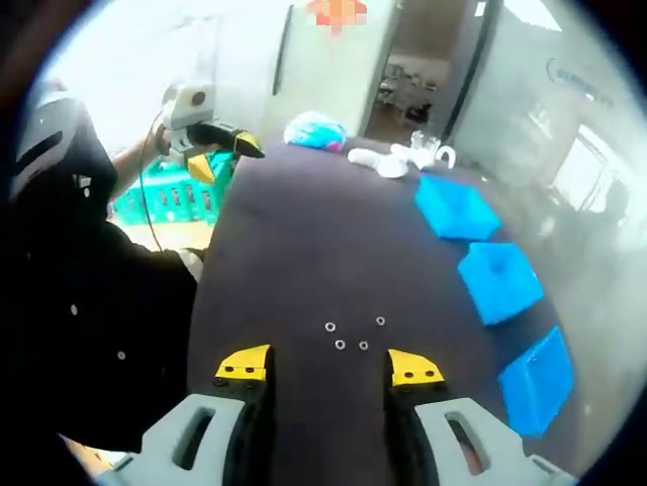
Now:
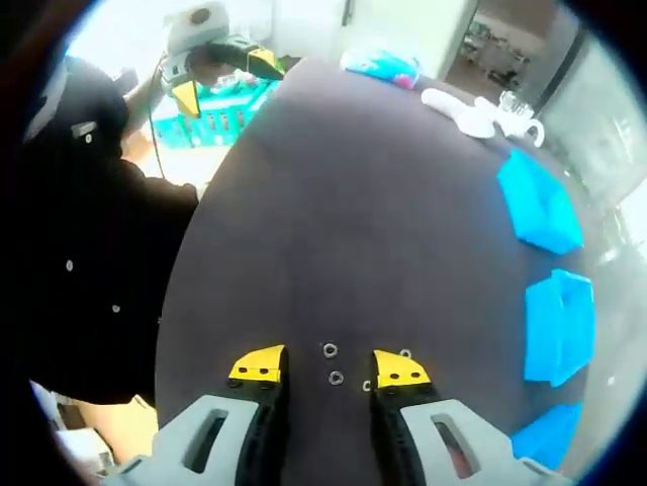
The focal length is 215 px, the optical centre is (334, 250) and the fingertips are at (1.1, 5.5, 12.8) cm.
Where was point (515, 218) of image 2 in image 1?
[433, 224]
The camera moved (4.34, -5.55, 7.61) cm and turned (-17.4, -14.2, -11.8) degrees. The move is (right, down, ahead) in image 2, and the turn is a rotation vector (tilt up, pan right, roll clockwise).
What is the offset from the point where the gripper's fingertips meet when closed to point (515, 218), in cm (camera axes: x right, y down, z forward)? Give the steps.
Same point in image 1: (433, 224)
Lens distortion: too large to triangulate
Depth by eye ≈ 19.8 cm
Right of the camera ≈ 22.8 cm
Down from the camera ≈ -4.0 cm
Offset = (right, down, depth) - fingertips = (22.8, -4.0, 19.8) - (1.1, 5.5, 12.8) = (21.7, -9.5, 7.0) cm
Between the fingers? no
